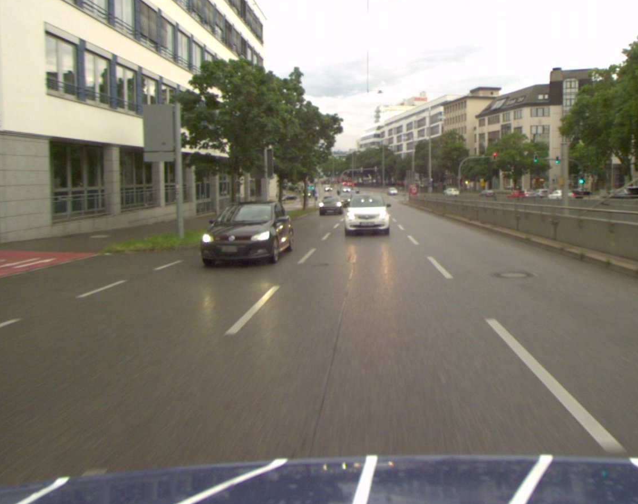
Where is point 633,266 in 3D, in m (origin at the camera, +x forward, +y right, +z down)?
(9.20, 5.98, 0.29)

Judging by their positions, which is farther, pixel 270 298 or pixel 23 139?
pixel 23 139

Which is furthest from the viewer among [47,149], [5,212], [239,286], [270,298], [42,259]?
[47,149]

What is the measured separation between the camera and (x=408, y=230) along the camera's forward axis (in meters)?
21.9

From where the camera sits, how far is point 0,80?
15904 millimetres

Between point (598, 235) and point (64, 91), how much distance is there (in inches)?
706

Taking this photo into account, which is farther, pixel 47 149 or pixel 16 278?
pixel 47 149

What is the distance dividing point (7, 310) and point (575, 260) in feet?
34.6

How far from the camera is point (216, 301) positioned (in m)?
8.62

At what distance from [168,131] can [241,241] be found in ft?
23.2

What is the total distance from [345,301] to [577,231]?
22.7 feet

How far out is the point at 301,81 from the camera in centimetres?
3333

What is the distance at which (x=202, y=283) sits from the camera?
10.4m

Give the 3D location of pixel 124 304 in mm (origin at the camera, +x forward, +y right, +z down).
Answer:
(8729, -3000, 798)

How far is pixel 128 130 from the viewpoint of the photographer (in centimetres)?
2387

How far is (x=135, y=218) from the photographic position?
24880 mm

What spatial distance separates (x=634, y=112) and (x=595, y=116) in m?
12.8

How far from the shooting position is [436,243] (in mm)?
16075

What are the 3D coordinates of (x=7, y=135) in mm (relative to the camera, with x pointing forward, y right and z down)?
(16269, -9172, -3566)

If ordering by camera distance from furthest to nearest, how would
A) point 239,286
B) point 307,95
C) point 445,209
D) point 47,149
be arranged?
point 307,95 > point 445,209 > point 47,149 > point 239,286

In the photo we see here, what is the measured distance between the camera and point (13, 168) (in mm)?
16711

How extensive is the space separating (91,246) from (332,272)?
9385 millimetres

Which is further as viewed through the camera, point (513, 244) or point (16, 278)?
point (513, 244)
